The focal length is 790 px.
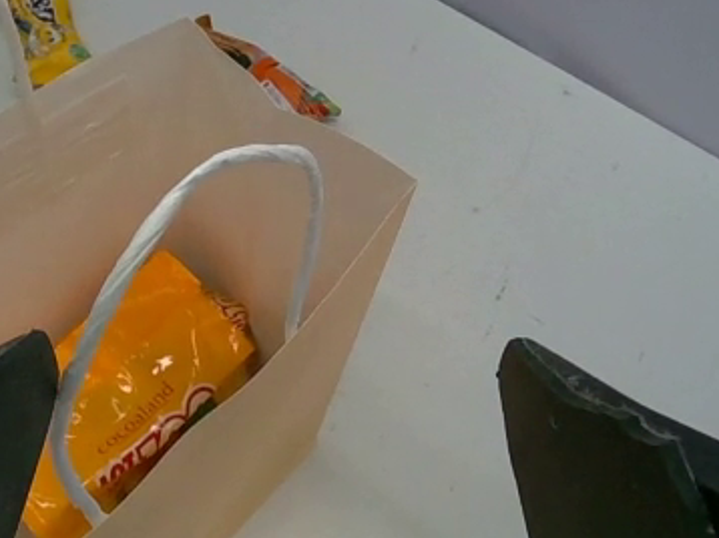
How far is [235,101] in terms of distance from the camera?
288mm

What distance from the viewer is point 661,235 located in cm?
62.0

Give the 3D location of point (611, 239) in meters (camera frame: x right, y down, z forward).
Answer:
(0.190, -0.022, 0.609)

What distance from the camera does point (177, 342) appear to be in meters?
0.360

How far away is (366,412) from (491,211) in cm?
19.2

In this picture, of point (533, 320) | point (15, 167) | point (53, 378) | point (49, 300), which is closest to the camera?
point (53, 378)

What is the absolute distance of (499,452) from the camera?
1.665 feet

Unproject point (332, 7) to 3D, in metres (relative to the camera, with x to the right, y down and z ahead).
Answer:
(-0.024, -0.229, 0.687)

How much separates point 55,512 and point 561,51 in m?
0.561

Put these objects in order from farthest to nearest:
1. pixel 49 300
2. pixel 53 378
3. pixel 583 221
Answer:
pixel 583 221, pixel 49 300, pixel 53 378

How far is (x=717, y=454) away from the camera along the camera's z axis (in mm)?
93

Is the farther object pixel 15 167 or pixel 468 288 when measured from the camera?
pixel 468 288

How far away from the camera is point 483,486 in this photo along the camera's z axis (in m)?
0.494

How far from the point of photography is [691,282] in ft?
1.976

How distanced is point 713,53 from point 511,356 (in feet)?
1.832

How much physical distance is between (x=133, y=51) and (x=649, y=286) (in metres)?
0.441

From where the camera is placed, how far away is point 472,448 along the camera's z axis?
19.92 inches

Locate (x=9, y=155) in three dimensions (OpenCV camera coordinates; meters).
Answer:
(-0.123, -0.040, 0.268)

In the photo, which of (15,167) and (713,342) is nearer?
(15,167)

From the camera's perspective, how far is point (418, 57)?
673 mm

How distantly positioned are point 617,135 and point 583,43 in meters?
0.084

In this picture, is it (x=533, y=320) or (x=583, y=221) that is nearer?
(x=533, y=320)

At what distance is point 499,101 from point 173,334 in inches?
15.80
